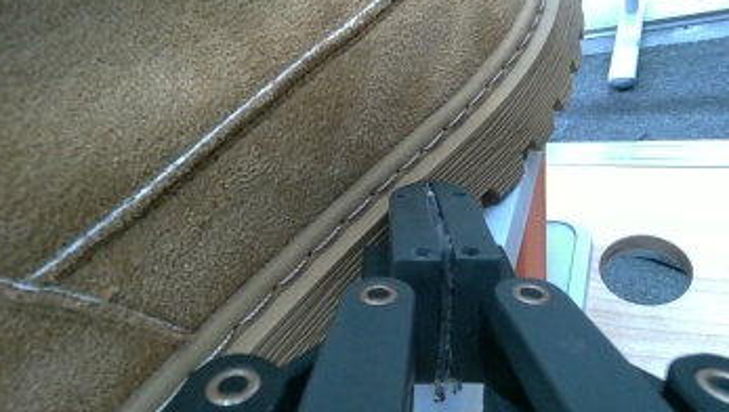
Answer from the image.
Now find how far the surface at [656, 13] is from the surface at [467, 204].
The surface at [467, 204] and the surface at [656, 13] sit about 1647 millimetres from each other.
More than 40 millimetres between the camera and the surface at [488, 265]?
yep
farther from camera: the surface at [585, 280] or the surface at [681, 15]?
Comparing the surface at [585, 280] with the surface at [681, 15], the object at greater depth is the surface at [681, 15].
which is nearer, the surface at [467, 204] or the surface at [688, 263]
For the surface at [467, 204] versus the surface at [688, 263], closer to the camera is the surface at [467, 204].
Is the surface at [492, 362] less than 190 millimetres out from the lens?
yep
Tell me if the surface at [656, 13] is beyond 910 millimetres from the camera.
yep
